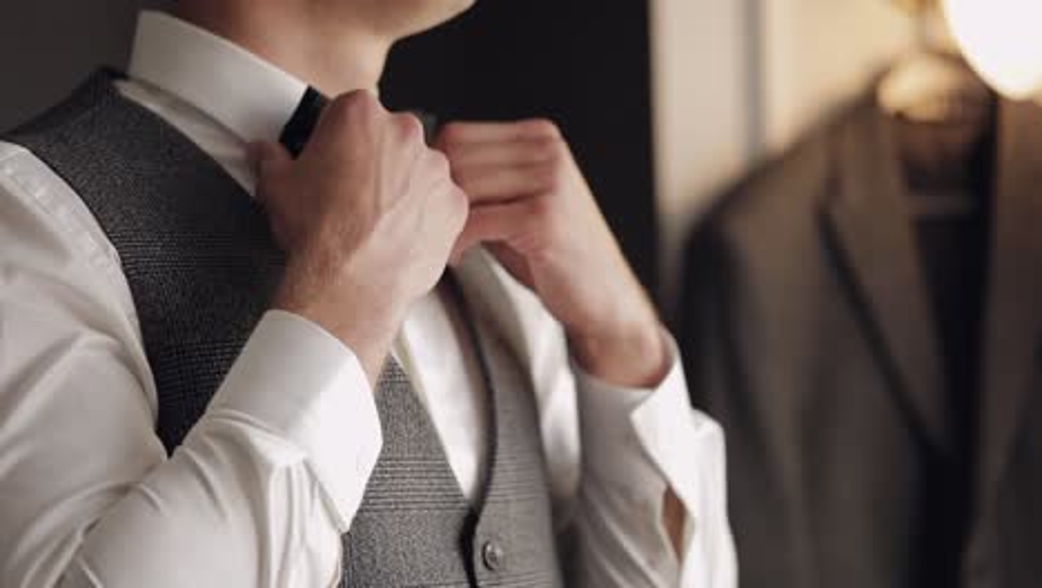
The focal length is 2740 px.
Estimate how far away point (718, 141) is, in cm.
246.5
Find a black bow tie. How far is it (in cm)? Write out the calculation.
Location: (312, 116)
Endpoints: (286, 123), (437, 119)
Size in pixels = √((437 - 286)² + (123 - 119)²) = 151 px
Physical size ≈ 9.5 cm
Distance from the camera = focal length × physical size / size in pixels = 2740 × 9.5 / 151 = 172.4 cm
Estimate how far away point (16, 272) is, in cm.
152.7
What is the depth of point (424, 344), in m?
1.78
